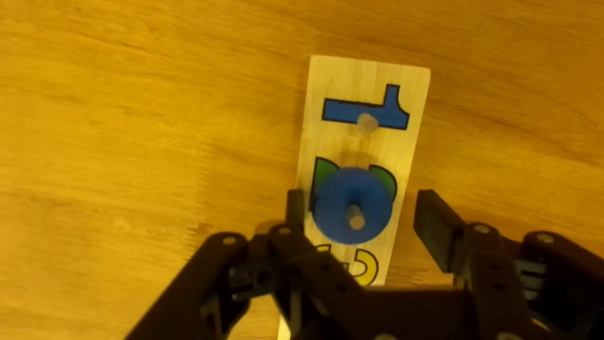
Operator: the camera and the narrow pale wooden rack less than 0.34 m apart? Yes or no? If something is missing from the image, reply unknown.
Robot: Yes.
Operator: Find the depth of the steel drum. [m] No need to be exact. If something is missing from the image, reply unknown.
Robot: unknown
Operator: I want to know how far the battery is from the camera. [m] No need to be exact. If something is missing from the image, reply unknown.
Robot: unknown
